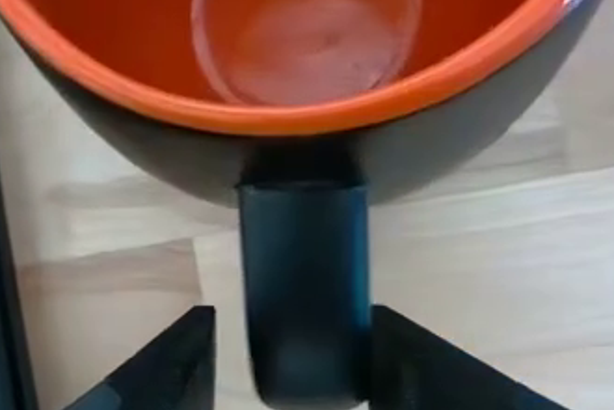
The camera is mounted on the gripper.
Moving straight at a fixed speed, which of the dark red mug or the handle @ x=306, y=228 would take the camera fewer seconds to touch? the handle
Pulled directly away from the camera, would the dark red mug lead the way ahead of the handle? yes
